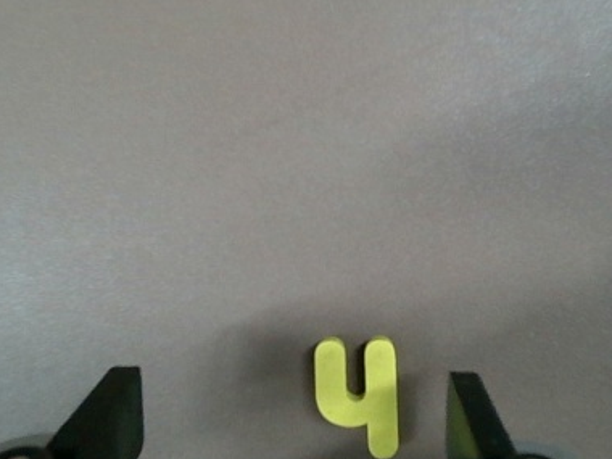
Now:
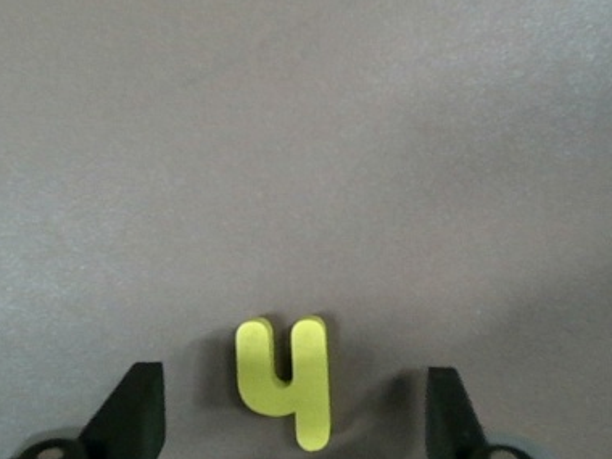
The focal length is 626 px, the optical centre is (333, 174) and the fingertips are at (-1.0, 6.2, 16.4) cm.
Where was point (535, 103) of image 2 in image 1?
[549, 127]
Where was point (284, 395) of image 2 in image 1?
[357, 407]
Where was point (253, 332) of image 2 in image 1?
[330, 350]
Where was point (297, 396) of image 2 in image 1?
[369, 409]
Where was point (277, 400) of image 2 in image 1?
[351, 412]
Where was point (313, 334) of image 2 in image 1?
[384, 352]
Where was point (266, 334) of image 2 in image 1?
[341, 352]
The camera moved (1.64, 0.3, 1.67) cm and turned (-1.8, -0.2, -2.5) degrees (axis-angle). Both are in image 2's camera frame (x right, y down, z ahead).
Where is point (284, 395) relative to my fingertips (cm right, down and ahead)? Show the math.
Same point in image 1: (357, 407)
Lens distortion: small
With the camera's turn undone = (357, 407) rotated by (1.8, 0.2, 2.5) degrees = (349, 386)
Shift in x = 349 - 284 = 65 px
Pixels from centre = 349 - 333 = 16 px
Depth = (focal length * move right - pixels from centre * move ahead) / shift = (626 * 1.64 - 16 * 1.67) / 65 = (1026.64 - 26.72) / 65 = 999.92 / 65 = 15.4 cm
Right of the camera = (x - centre x) * depth / focal length = (284 - 333) * 15.4 / 626 = -1.2 cm
Down from the camera = (y - centre y) * depth / focal length = (395 - 174) * 15.4 / 626 = 5.4 cm
Offset = (right, down, depth) - fingertips = (-1.2, 5.4, 15.4) - (-1.0, 6.2, 16.4) = (-0.2, -0.8, -1.0) cm
Is that point where the fingertips would close? yes
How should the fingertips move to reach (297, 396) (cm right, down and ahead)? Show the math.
Same point in image 1: (369, 409)
Lens distortion: small
With the camera's turn undone = (369, 409) rotated by (1.8, 0.2, 2.5) degrees = (361, 388)
Shift in x = 361 - 297 = 64 px
Pixels from centre = 361 - 333 = 28 px
Depth = (focal length * move right - pixels from centre * move ahead) / shift = (626 * 1.64 - 28 * 1.67) / 64 = (1026.64 - 46.76) / 64 = 979.88 / 64 = 15.3 cm
Right of the camera = (x - centre x) * depth / focal length = (297 - 333) * 15.3 / 626 = -0.9 cm
Down from the camera = (y - centre y) * depth / focal length = (396 - 174) * 15.3 / 626 = 5.4 cm
Offset = (right, down, depth) - fingertips = (-0.9, 5.4, 15.3) - (-1.0, 6.2, 16.4) = (0.1, -0.8, -1.1) cm
Is that point where the fingertips would close? yes
